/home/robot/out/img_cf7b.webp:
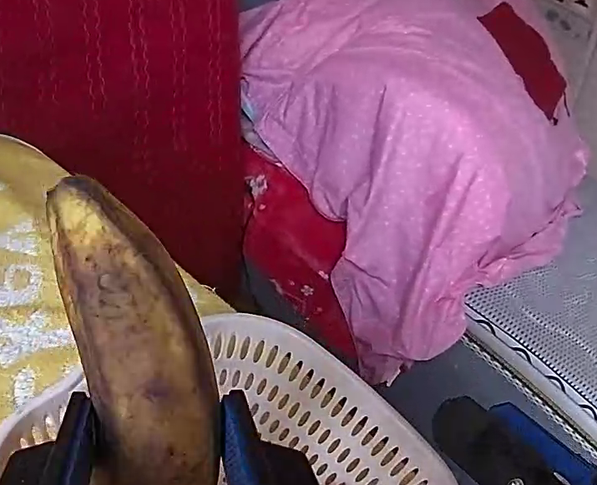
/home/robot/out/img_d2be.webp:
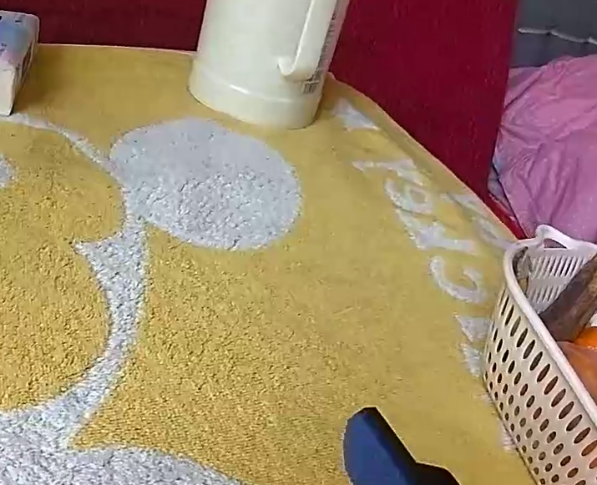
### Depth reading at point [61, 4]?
~30.1 inches

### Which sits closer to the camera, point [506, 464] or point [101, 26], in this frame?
point [506, 464]

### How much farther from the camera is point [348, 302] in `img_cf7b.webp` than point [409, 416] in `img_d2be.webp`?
36.0 inches

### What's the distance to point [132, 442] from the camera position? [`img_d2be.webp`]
~7.1 inches

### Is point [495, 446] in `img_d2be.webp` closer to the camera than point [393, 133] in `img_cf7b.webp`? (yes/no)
yes

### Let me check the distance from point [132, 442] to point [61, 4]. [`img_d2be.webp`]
~33.1 inches

